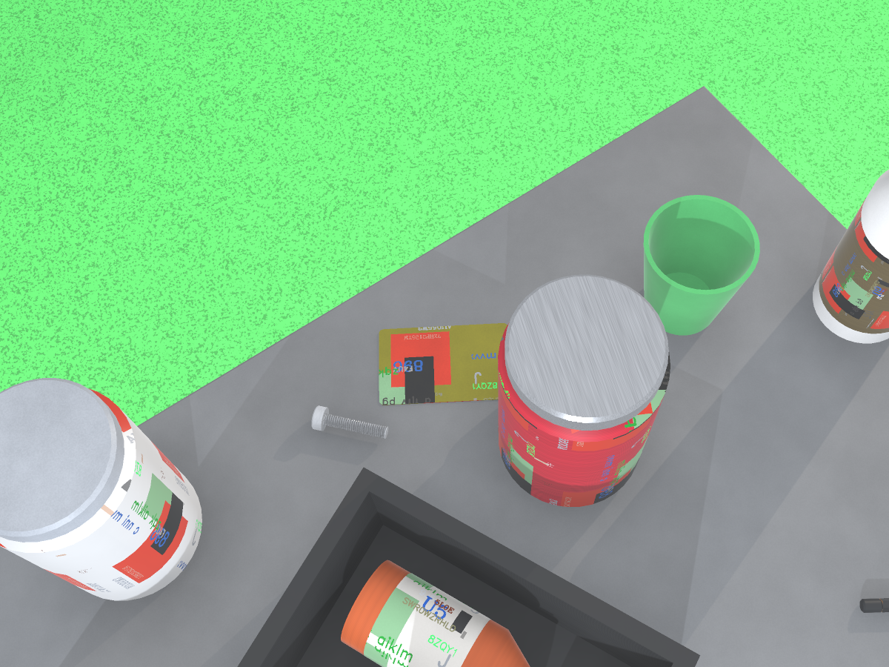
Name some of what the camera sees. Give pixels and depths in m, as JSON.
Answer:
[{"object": "jar", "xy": [91, 492], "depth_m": 0.480}, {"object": "card", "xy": [439, 364], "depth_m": 0.662}]

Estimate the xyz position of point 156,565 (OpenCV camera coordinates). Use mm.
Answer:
(-163, 131, 573)

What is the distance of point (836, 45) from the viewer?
183.2 centimetres

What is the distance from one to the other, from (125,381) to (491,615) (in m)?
1.164

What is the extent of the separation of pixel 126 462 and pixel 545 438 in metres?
0.210

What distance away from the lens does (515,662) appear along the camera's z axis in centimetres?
53.9

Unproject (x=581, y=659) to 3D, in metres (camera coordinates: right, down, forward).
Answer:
(0.078, 0.186, 0.578)

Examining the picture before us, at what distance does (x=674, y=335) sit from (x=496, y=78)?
1264mm

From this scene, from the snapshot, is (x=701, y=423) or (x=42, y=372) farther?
(x=42, y=372)

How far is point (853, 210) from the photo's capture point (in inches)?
66.36

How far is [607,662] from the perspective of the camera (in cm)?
57.6

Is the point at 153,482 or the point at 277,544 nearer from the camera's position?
the point at 153,482

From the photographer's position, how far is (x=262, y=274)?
5.545 ft

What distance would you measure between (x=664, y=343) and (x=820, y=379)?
19.5 cm

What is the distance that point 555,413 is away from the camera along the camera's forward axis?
491mm

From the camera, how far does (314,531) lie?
0.620m

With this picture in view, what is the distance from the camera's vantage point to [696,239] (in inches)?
25.47

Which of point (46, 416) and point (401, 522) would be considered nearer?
point (46, 416)
